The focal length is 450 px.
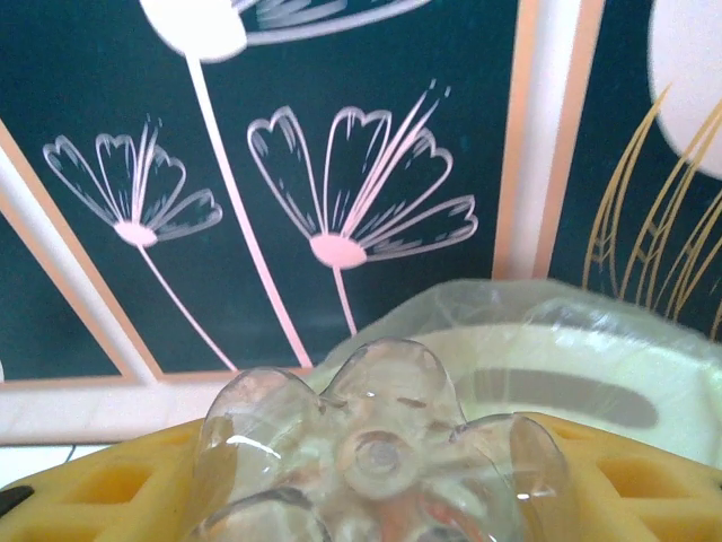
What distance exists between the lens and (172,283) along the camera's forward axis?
1.174 feet

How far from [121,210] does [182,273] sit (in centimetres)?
6.5

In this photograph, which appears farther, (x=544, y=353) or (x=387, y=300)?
(x=387, y=300)

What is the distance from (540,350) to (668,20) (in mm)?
186

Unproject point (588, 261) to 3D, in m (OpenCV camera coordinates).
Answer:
(0.171, -0.011, 0.333)

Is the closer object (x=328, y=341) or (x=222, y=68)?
(x=222, y=68)

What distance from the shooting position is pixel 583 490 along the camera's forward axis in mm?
62

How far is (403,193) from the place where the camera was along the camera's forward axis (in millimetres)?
300

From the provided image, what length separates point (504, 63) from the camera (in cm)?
24.4

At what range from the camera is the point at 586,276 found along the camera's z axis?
34.2 centimetres

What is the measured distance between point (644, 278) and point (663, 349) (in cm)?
19.8

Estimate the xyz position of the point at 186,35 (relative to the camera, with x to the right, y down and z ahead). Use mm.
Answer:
(-94, -130, 239)

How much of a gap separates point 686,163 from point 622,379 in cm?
17.4

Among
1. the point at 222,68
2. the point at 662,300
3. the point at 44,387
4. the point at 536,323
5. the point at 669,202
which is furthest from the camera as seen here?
the point at 44,387

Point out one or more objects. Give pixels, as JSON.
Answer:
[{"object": "clear bottle", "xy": [372, 463]}]

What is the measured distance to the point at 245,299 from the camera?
14.46 inches

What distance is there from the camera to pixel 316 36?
238mm

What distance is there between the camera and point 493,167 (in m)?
0.285
